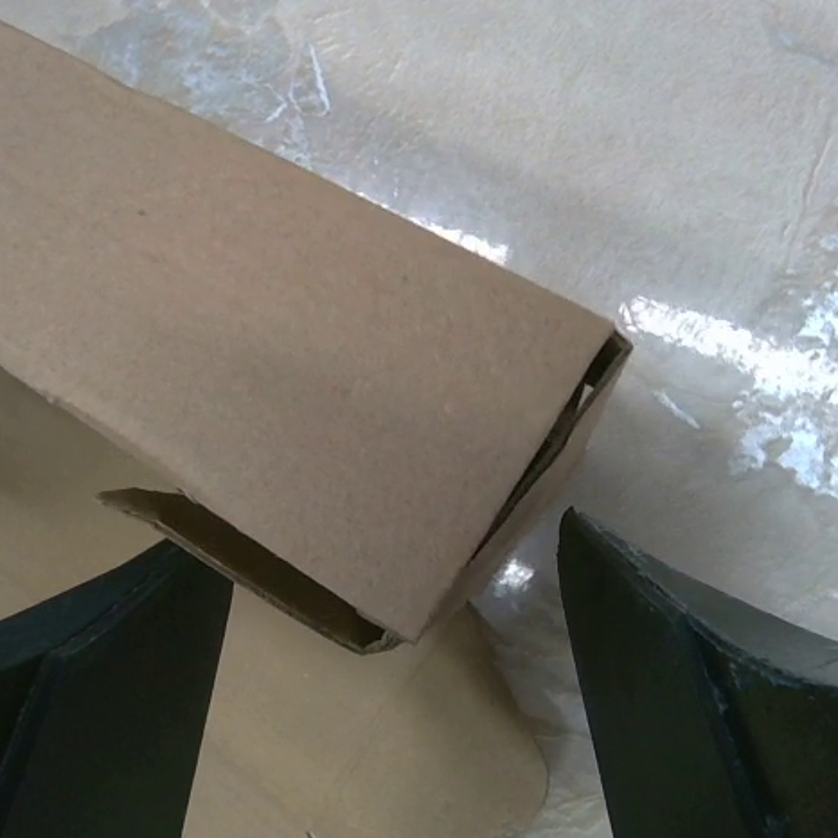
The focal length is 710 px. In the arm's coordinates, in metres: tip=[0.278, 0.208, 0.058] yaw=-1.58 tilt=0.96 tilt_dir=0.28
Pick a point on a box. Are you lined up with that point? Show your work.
Box: pixel (279, 342)
Spot straight below the gripper: (453, 514)
Error right in the image ≈ 0.006 m (measured in the arm's xy plane; from this camera angle, the point appears left of the landing spot)
Error up in the image ≈ 0.030 m
Image right, in the arm's axes = (cos(yaw), sin(yaw)) = (cos(-1.58), sin(-1.58)) = (-0.009, -1.000)
Image up, in the arm's axes = (-sin(yaw), cos(yaw)) = (1.000, -0.009)
Move = error right × image right + error up × image up = 0.006 × (-0.009, -1.000) + 0.030 × (1.000, -0.009) = (0.030, -0.006) m
Target = tip + move = (0.278, 0.208) + (0.030, -0.006) = (0.308, 0.202) m
Distance to move = √(0.030² + (-0.006)²) = 0.031 m
Lined up (within 0.02 m)? 0.031 ≥ 0.02, so no
